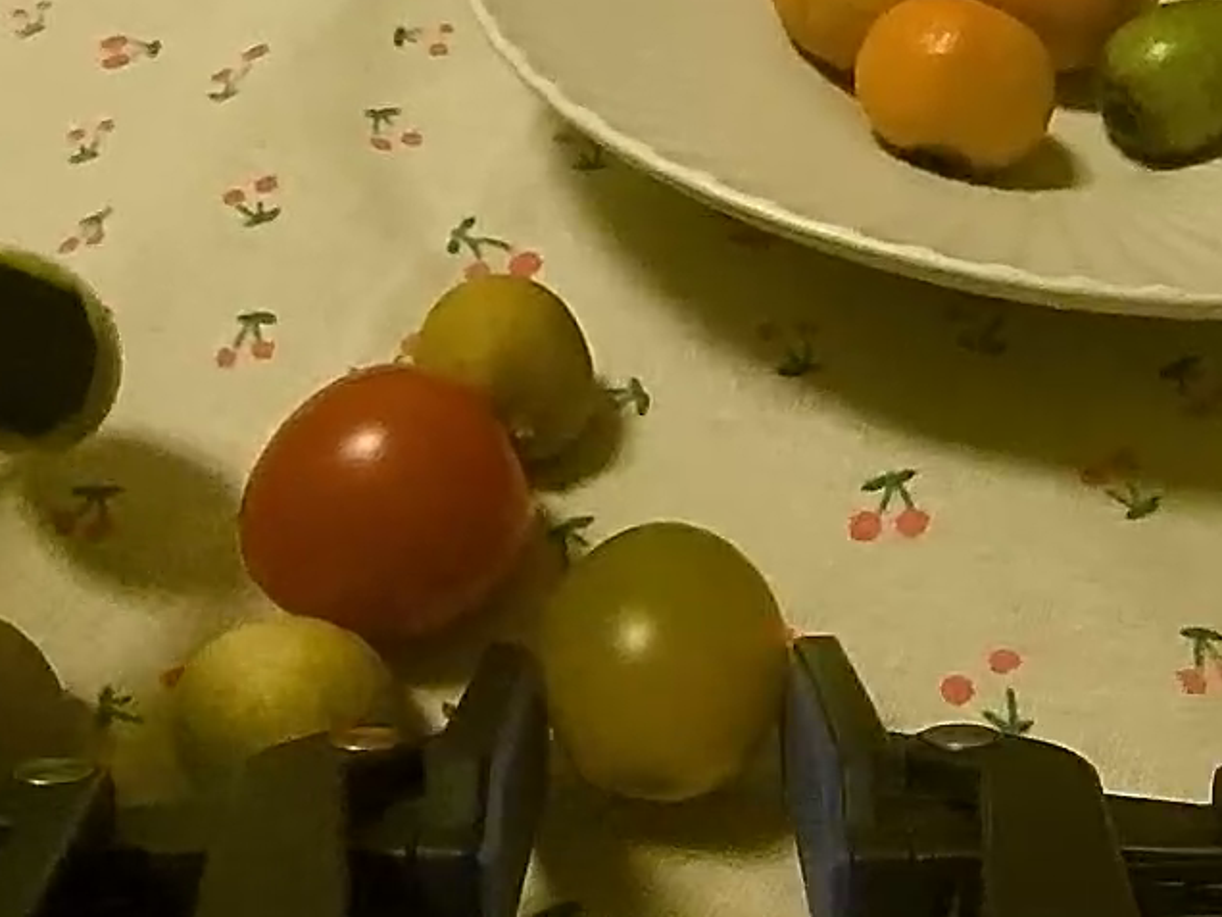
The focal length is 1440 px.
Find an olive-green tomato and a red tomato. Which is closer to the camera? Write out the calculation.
Olive-green tomato: at (665, 656), depth ≈ 13.5 cm
Red tomato: at (387, 502), depth ≈ 17.1 cm
Comparison: 13.5 < 17.1
Closer: olive-green tomato
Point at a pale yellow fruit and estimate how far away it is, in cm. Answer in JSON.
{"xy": [277, 693], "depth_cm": 15.9}
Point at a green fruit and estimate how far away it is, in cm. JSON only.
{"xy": [1188, 77], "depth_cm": 24.2}
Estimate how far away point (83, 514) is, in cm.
20.0
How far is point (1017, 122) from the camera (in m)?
0.23
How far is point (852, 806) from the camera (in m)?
0.10
